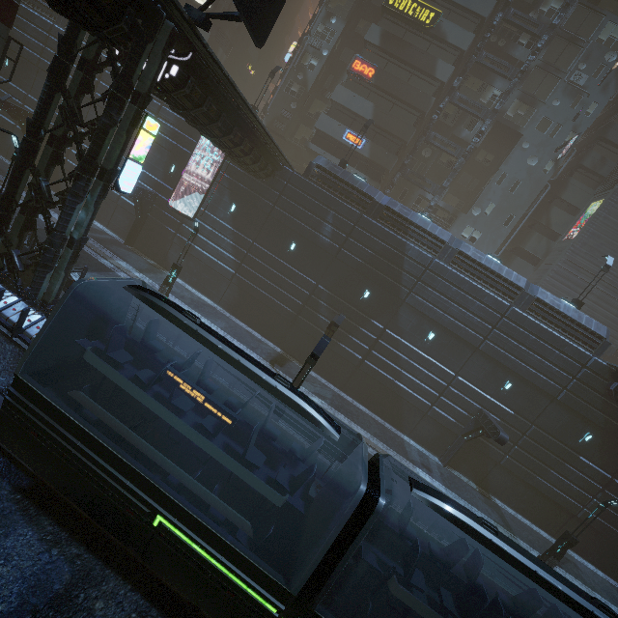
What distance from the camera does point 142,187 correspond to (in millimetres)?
23266

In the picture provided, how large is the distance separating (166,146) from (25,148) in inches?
591

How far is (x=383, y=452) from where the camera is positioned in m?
18.9

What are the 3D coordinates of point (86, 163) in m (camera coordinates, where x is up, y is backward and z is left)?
(5.09, -10.83, 7.80)

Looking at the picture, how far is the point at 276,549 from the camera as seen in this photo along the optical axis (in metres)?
7.84

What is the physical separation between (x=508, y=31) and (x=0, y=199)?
42.7m

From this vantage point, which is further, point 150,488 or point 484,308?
point 484,308

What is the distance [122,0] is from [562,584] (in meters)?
18.3

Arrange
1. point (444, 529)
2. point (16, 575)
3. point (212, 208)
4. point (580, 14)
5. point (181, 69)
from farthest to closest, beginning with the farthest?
point (580, 14) → point (212, 208) → point (444, 529) → point (181, 69) → point (16, 575)

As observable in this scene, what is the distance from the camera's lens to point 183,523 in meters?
6.77

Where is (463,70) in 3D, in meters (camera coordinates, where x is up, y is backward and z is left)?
(22.77, -29.56, -14.74)

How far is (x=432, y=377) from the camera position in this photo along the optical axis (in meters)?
22.3

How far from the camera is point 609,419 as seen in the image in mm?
20438

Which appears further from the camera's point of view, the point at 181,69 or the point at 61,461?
the point at 181,69

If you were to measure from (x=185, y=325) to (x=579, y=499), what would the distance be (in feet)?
93.9

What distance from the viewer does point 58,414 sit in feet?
23.4

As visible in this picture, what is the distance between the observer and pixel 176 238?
25141mm

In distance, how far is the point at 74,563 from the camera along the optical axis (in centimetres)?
749

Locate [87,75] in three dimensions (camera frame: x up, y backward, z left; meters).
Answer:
(8.77, -11.62, 8.33)

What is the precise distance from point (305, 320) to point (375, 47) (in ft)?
90.7

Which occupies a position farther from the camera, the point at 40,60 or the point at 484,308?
the point at 40,60

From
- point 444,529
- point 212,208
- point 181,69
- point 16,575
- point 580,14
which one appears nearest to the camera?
point 16,575

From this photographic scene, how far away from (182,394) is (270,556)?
4557 mm
